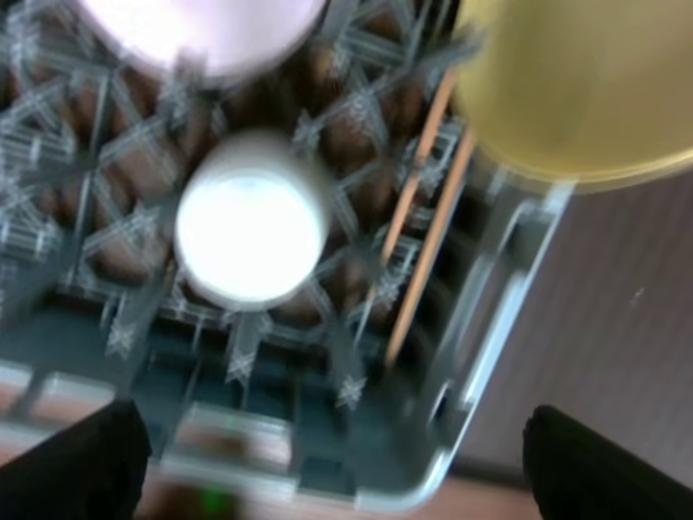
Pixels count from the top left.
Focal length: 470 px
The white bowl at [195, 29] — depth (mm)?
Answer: About 182 mm.
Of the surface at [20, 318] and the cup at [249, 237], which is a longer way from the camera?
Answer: The surface at [20, 318].
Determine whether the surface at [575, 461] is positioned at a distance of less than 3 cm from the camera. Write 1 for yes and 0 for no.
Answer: 0
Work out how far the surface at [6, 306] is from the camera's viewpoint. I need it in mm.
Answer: About 269 mm.
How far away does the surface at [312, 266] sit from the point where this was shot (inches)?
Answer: About 7.3 in.
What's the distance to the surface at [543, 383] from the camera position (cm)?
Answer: About 34.0 cm.
